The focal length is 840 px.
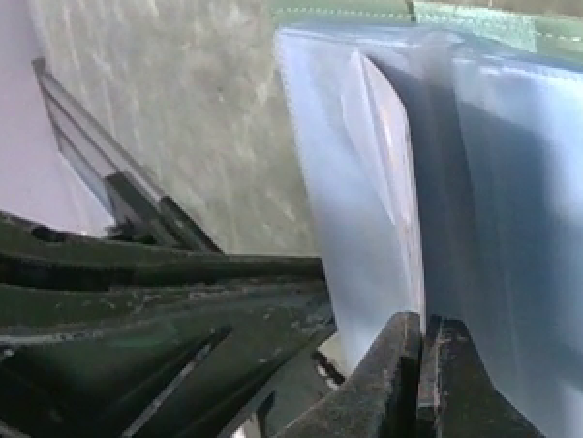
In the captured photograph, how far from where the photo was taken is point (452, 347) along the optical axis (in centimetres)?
12.3

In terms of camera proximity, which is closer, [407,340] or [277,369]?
[407,340]

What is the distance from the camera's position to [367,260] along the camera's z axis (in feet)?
0.644

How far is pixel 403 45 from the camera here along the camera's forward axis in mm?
158

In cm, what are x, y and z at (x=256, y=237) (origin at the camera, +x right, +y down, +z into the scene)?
(-1.1, 0.7, 32.0)

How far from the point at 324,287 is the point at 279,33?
0.229 feet

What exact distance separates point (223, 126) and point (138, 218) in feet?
0.572

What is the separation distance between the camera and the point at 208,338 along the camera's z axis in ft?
0.756

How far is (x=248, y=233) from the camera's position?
0.330m

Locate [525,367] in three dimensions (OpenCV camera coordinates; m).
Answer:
(0.045, 0.029, 0.157)

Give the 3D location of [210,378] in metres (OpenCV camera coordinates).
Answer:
(-0.021, 0.044, 0.238)

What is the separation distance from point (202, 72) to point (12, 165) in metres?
0.414

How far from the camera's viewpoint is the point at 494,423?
0.299 ft

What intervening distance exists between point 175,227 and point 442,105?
29.0 cm

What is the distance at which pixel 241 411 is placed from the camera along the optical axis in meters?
0.239

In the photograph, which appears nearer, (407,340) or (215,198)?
(407,340)

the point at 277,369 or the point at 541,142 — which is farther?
the point at 277,369

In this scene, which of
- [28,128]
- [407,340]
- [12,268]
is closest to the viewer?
[407,340]

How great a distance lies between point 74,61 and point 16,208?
7.92 inches

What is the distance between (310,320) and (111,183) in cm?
29.9

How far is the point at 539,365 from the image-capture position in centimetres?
15.3

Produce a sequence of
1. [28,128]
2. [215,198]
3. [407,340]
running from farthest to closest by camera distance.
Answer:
[28,128], [215,198], [407,340]

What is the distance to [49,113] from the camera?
0.690 m
